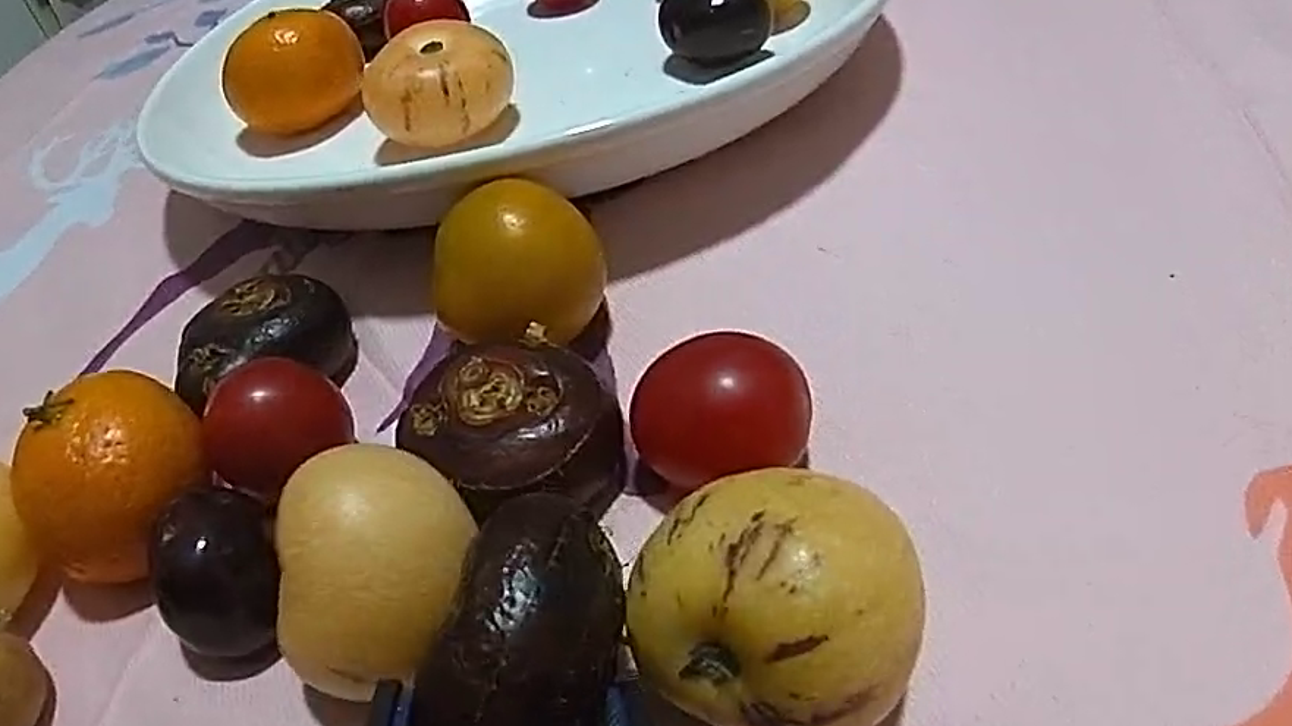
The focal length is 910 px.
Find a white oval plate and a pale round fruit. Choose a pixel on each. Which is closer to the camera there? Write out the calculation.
White oval plate: pixel (801, 69), depth: about 18.7 cm
Pale round fruit: pixel (371, 568), depth: about 13.1 cm
Comparison: 13.1 < 18.7
Closer: pale round fruit
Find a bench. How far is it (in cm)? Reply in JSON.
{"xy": [1021, 304], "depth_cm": 16.8}
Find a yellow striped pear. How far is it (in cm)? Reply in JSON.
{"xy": [779, 607], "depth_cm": 10.4}
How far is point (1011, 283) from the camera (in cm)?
17.2
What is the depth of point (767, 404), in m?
0.14
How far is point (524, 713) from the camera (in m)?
0.11
